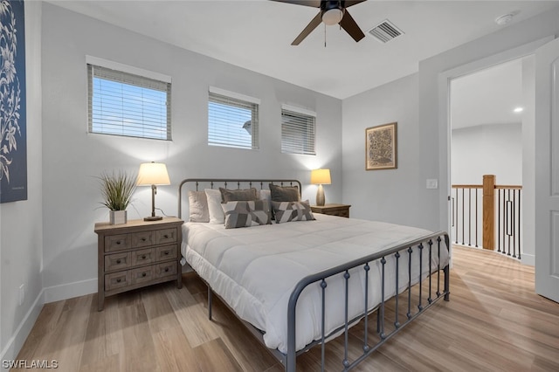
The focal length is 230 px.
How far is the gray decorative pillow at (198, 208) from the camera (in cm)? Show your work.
Edge pixels: (198, 190), (199, 222)
Physical span ≈ 38.5 cm
Span in the image = √((199 - 198)² + (222 - 190)²) = 32 px
Depth = focal length × physical span / span in the image = 230 × 38.5 / 32 = 276.7 cm
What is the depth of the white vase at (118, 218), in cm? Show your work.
Edge pixels: (109, 217), (127, 217)
Physical span ≈ 17.6 cm
Span in the image = 127 - 109 = 18 px
Depth = focal length × physical span / span in the image = 230 × 17.6 / 18 = 224.9 cm
